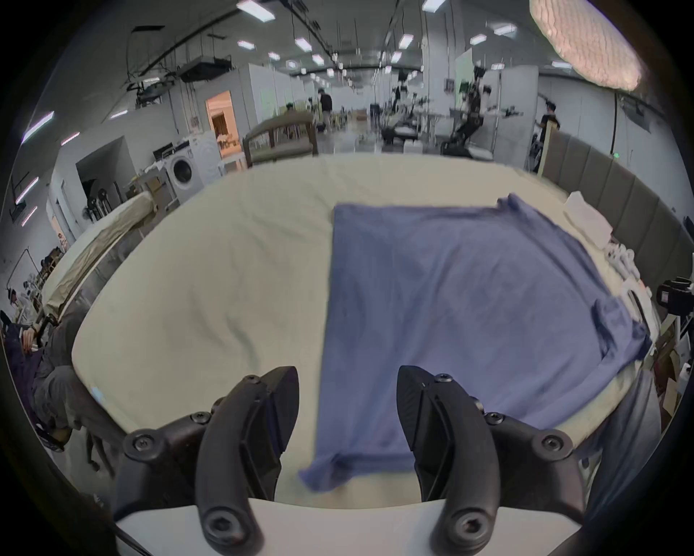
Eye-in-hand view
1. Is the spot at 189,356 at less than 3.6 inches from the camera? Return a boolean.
False
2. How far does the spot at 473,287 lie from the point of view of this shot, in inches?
10.6
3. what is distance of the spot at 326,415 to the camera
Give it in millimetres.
172
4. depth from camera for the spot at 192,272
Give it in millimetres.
341
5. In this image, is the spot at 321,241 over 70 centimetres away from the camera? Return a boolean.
False
